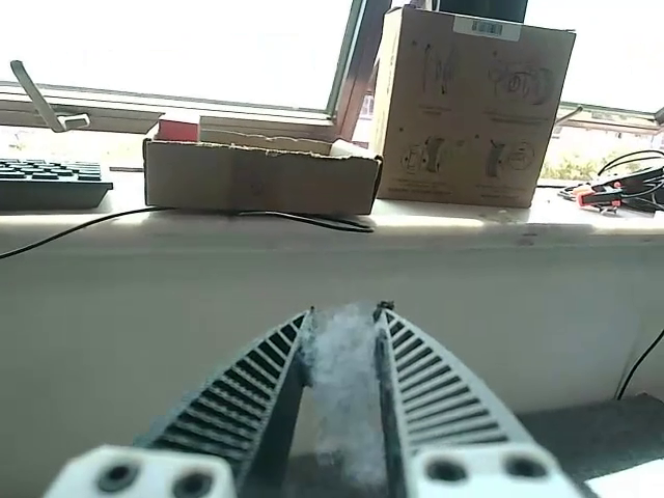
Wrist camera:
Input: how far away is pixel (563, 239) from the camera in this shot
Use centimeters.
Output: 48.6 centimeters
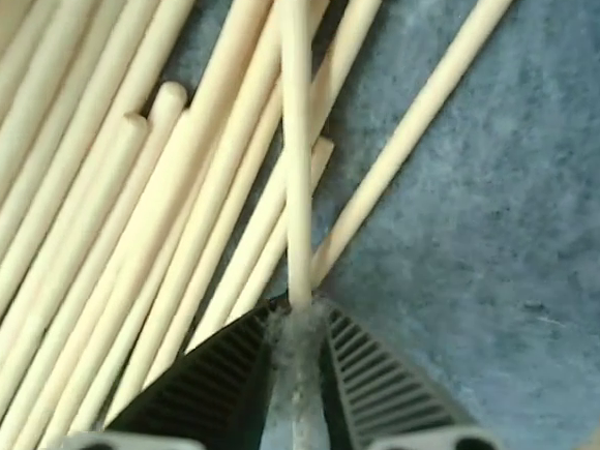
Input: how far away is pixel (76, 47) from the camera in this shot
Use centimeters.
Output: 9.3 centimeters
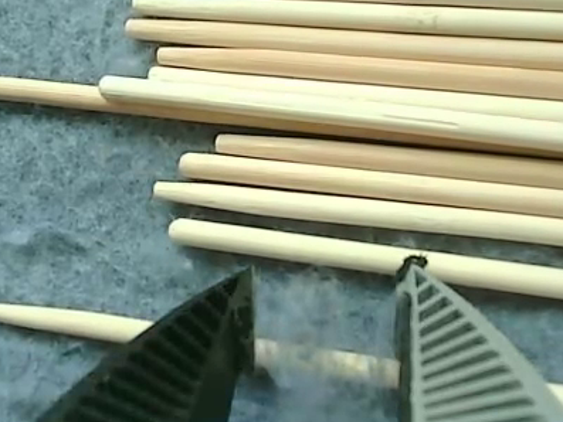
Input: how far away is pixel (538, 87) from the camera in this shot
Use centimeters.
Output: 12.6 centimeters
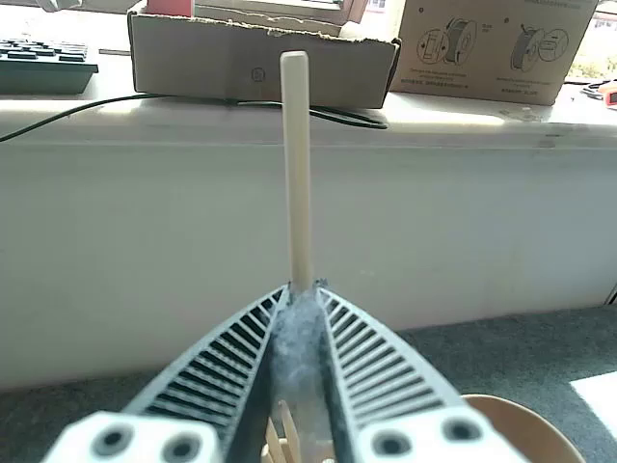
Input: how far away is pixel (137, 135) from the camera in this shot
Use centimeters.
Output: 30.2 centimeters
